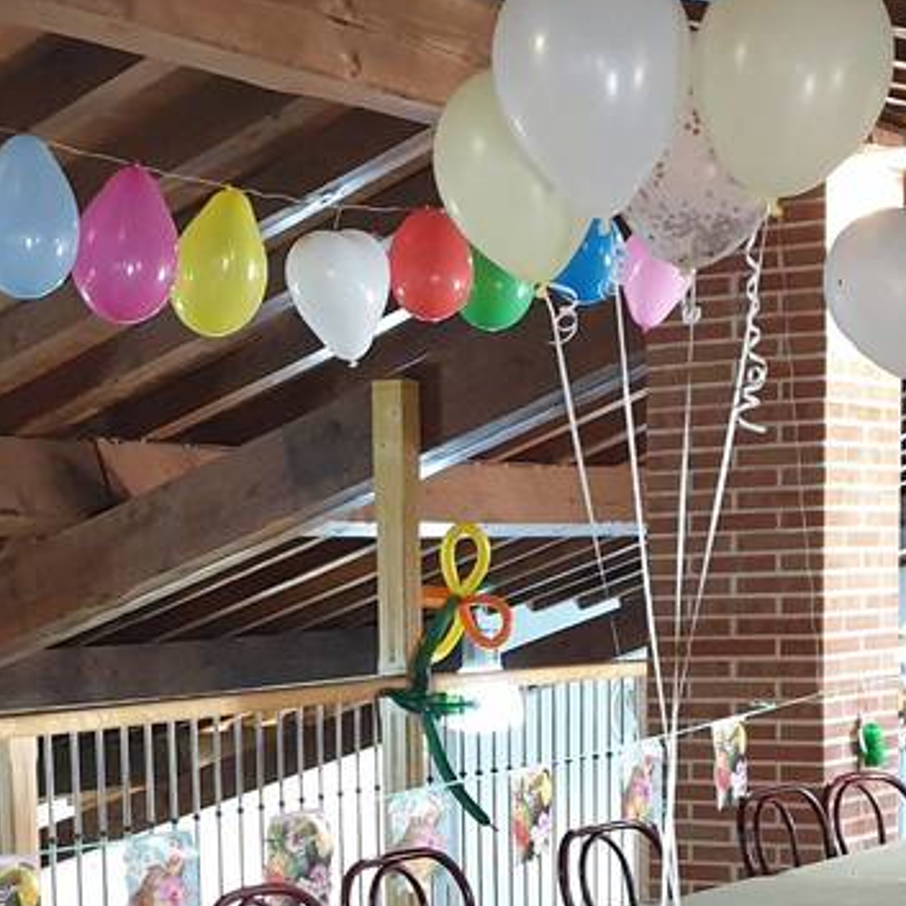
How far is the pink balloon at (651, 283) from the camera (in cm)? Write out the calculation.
Opposite edges: (641, 240), (641, 330)
Real size ≈ 26.8 cm
Apparent size = 330 - 240 = 90 px
Focal length ≈ 2080 px
Distance from the camera = focal length × real size / apparent size = 2080 × 26.8 / 90 = 619.4 cm
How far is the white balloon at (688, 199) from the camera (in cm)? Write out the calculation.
Opposite edges: (658, 163), (741, 248)
Real size ≈ 22.8 cm
Apparent size = √((741 - 658)² + (248 - 163)²) = 119 px
Distance from the camera = focal length × real size / apparent size = 2080 × 22.8 / 119 = 398.5 cm
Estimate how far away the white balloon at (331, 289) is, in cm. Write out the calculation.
Opposite edges: (342, 229), (343, 362)
Real size ≈ 35.5 cm
Apparent size = √((343 - 342)² + (362 - 229)²) = 133 px
Distance from the camera = focal length × real size / apparent size = 2080 × 35.5 / 133 = 555.2 cm
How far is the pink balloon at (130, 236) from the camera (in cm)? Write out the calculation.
Opposite edges: (140, 167), (114, 325)
Real size ≈ 39.6 cm
Apparent size = √((140 - 114)² + (325 - 167)²) = 160 px
Distance from the camera = focal length × real size / apparent size = 2080 × 39.6 / 160 = 514.8 cm
